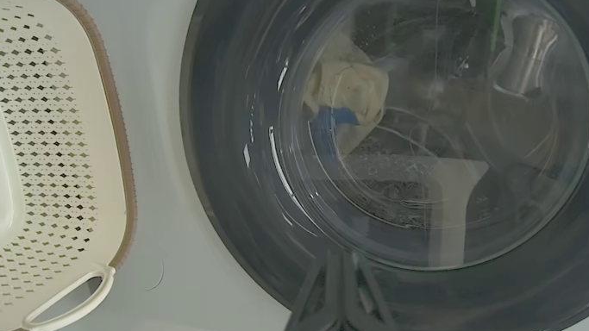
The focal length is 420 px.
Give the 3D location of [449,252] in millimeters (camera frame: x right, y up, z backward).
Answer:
(168, -94, -436)

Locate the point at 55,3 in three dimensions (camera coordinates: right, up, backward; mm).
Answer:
(-210, 143, -401)

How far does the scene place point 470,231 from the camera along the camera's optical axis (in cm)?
43.0

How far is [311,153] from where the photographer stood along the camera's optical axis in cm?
48.2

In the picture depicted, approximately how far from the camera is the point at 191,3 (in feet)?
1.404

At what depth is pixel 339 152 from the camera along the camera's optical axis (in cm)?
49.1

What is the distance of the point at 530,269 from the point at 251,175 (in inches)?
11.68

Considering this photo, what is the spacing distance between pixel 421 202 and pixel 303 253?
14.1cm

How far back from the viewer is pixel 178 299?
55.8 centimetres

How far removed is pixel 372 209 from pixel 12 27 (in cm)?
40.3

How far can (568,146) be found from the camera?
37.5 cm

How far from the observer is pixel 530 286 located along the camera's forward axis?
0.385m

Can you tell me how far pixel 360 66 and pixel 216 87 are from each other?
0.156m

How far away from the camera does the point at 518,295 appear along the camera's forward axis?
1.277 feet

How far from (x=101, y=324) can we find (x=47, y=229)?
0.761ft

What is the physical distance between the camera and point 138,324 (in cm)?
72.7

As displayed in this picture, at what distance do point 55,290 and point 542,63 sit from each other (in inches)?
19.94

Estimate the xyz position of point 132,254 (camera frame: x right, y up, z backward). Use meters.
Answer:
(-0.207, -0.117, -0.558)
